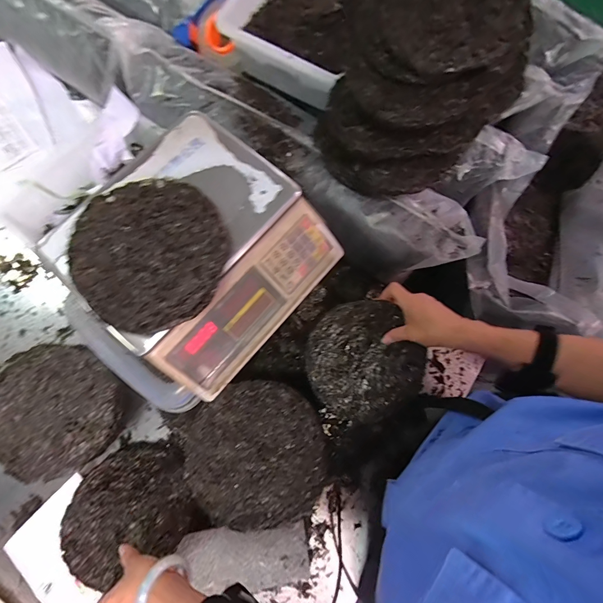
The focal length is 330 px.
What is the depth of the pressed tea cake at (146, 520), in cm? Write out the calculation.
Endpoints: (60, 548), (183, 476)
Actual size: about 24.9 cm
Size in pixels = sqrt((183 - 60)^2 + (548 - 476)^2) = 143 px
Depth = focal length * actual size / size in pixels = 330 * 24.9 / 143 = 57.5 cm
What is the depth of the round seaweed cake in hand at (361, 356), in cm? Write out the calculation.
Endpoints: (365, 298), (364, 423)
Actual size: about 20.7 cm
Size in pixels = sqrt((365 - 364)^2 + (423 - 298)^2) = 125 px
Depth = focal length * actual size / size in pixels = 330 * 20.7 / 125 = 54.6 cm
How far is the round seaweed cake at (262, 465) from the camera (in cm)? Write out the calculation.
Endpoints: (254, 380), (254, 530)
Actual size: about 22.5 cm
Size in pixels = 530 - 380 = 150 px
Depth = focal length * actual size / size in pixels = 330 * 22.5 / 150 = 49.5 cm
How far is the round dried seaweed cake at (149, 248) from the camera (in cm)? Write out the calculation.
Endpoints: (66, 251), (232, 251)
Actual size: about 21.9 cm
Size in pixels = 232 - 66 = 166 px
Depth = focal length * actual size / size in pixels = 330 * 21.9 / 166 = 43.5 cm
